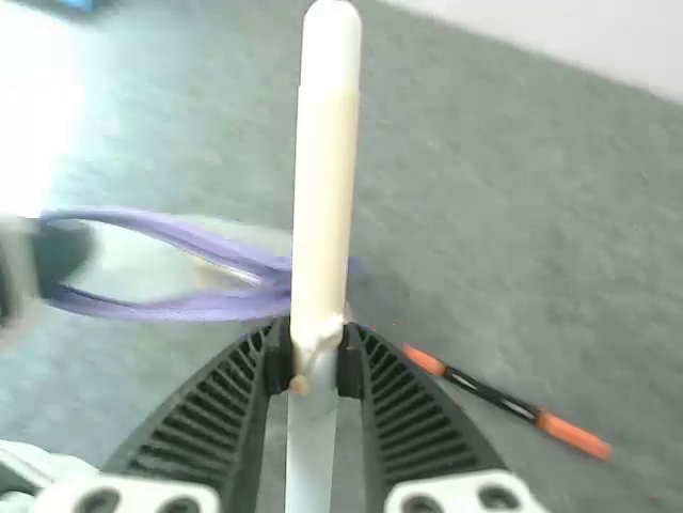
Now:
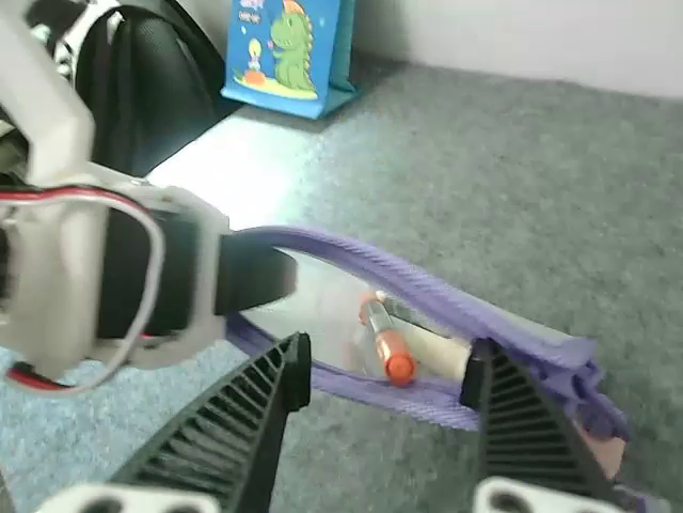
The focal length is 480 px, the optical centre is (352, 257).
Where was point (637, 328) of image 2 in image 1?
[384, 228]
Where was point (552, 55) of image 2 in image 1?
out of view
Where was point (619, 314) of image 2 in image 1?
[373, 217]
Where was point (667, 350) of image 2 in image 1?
[402, 242]
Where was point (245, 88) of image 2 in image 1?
out of view
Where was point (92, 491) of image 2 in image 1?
on the gripper
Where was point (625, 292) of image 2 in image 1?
[378, 199]
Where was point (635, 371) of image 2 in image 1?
[380, 260]
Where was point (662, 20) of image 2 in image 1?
out of view
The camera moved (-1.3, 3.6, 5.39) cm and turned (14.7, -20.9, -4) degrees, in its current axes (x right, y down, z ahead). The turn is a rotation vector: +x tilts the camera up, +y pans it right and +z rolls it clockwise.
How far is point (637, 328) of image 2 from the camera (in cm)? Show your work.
In image 1: (384, 228)
Lens distortion: small
With the camera's turn undone = (384, 228) rotated by (-14.7, 20.9, 4) degrees = (574, 366)
Disparity in x = 574 - 637 = -63 px
Pixels from centre = 574 - 352 = 222 px
Depth = (focal length * move right - pixels from centre * move ahead) / disparity = (480 * (-1.3) - 222 * 5.39) / (-63) = (-624 - 1196.58) / (-63) = -1820.58 / (-63) = 28.9 cm
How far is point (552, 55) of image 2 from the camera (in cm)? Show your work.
In image 1: out of view, so can't triangulate
Depth by eye ≈ 48.3 cm
